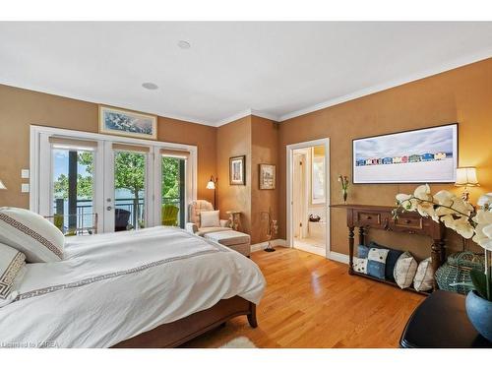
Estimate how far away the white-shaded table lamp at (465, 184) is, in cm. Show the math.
Edge pixels: (466, 166), (467, 200)
Actual span ≈ 36.3 cm
Span in pixels = √((467 - 466)² + (200 - 166)²) = 34 px
Focal length ≈ 230 px
Distance = focal length · actual span / span in pixels = 230 · 36.3 / 34 = 245.6 cm
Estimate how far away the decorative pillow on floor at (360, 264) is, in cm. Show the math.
Edge pixels: (360, 257), (360, 273)
Actual span ≈ 21.5 cm
Span in pixels = 273 - 257 = 16 px
Distance = focal length · actual span / span in pixels = 230 · 21.5 / 16 = 309.1 cm
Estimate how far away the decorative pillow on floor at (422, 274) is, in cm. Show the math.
Edge pixels: (424, 259), (424, 292)
Actual span ≈ 37.6 cm
Span in pixels = 292 - 259 = 33 px
Distance = focal length · actual span / span in pixels = 230 · 37.6 / 33 = 262.1 cm
